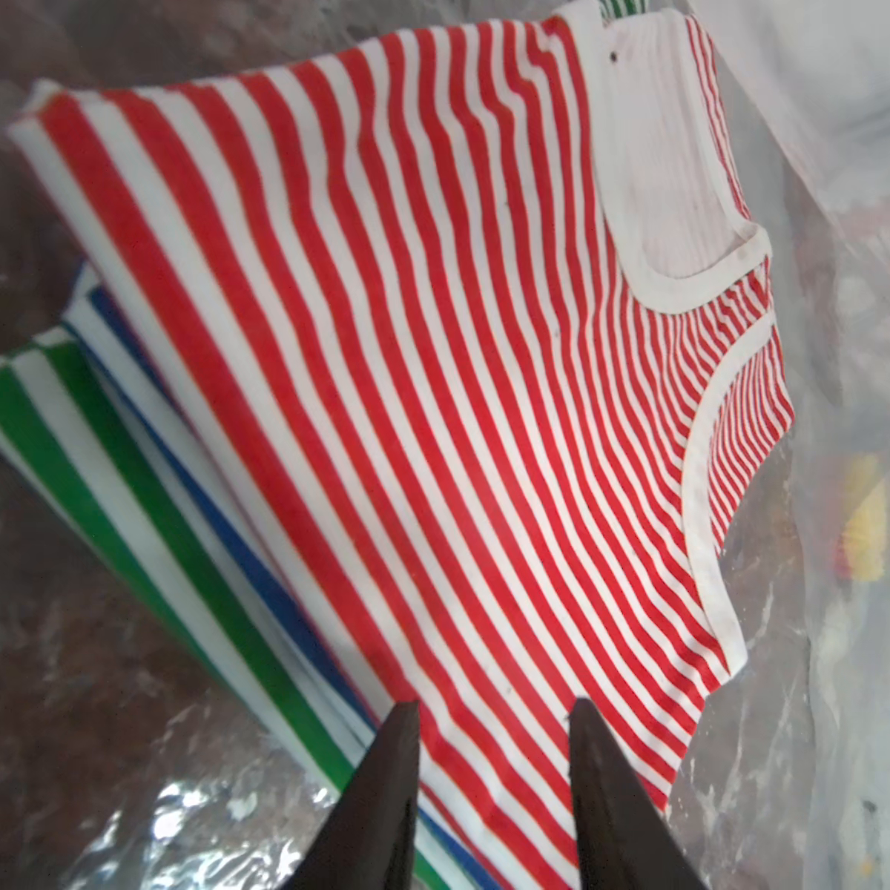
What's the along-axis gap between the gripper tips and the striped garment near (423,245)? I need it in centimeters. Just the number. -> 7.0
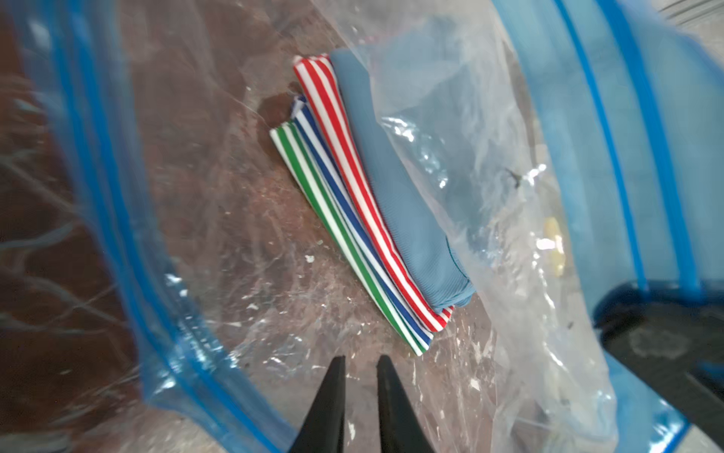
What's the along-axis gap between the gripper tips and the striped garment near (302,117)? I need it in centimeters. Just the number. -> 10.2
